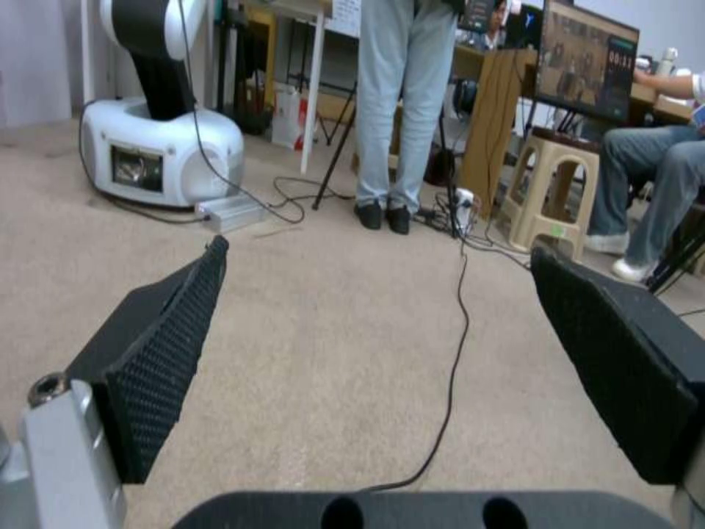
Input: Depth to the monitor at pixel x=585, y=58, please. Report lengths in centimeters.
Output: 169.4 centimeters
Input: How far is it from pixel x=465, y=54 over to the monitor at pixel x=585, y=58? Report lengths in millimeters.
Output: 980 millimeters
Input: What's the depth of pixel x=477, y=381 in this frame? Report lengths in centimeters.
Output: 86.3 centimeters
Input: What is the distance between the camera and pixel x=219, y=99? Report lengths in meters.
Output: 2.819 meters
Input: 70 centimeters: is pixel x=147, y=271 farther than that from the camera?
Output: Yes
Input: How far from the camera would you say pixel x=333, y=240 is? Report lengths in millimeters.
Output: 1412 millimeters
